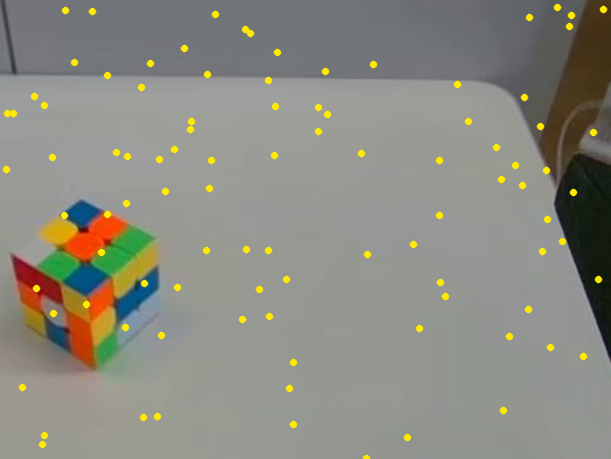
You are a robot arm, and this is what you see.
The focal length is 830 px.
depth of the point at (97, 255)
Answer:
The point at (97, 255) sits about 38.6 centimetres away.
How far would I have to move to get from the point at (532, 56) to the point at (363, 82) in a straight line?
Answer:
The distance is about 11.2 centimetres.
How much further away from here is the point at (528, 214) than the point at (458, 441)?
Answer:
by 11.7 centimetres
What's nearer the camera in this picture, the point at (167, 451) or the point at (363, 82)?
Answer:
The point at (167, 451) sits closer.
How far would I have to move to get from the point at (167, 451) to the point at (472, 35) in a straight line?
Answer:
Close to 34.5 centimetres.
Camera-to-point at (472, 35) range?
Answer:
It's roughly 57.6 centimetres from the lens.
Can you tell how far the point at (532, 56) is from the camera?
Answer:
Around 59.2 centimetres.
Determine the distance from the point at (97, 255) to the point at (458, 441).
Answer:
Looks like 19.4 centimetres.
